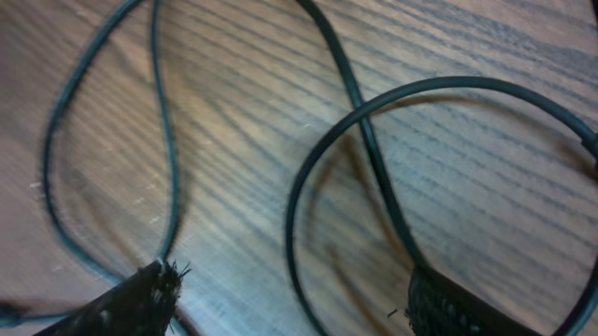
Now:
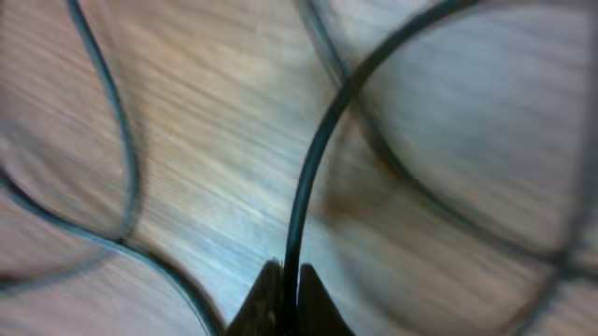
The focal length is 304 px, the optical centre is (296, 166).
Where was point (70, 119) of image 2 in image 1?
[122, 165]
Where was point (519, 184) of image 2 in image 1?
[508, 295]
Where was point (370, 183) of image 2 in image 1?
[380, 272]
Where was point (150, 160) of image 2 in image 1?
[187, 216]
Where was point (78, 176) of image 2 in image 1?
[112, 218]
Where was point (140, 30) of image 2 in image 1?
[207, 107]
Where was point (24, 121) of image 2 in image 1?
[78, 160]
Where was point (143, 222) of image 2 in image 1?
hidden
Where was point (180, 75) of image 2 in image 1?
[232, 149]
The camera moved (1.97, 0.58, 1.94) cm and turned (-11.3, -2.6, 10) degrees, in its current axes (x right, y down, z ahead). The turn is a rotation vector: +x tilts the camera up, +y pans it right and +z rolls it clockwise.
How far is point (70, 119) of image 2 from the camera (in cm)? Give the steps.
Match in image 1: (122, 165)
Lens distortion: small
Corrected for the turn = (122, 165) rotated by (11.3, 2.6, -10) degrees = (135, 134)
Parallax in x = 135 - 70 = 65 px
Pixels from centre = 135 - 296 = -161 px
Depth = (focal length × move right - pixels from centre × move ahead) / parallax = (304 × 1.97 - (-161) × 1.94) / 65 = (598.88 - (-312.34)) / 65 = 911.22 / 65 = 14.0 cm
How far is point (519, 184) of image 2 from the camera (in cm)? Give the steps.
Match in image 1: (508, 295)
Lens distortion: small
Corrected for the turn = (508, 295) rotated by (11.3, 2.6, -10) degrees = (532, 194)
Parallax in x = 532 - 519 = 13 px
Pixels from centre = 532 - 296 = 236 px
Depth = (focal length × move right - pixels from centre × move ahead) / parallax = (304 × 1.97 - 236 × 1.94) / 13 = (598.88 - 457.84) / 13 = 141.04 / 13 = 10.8 cm
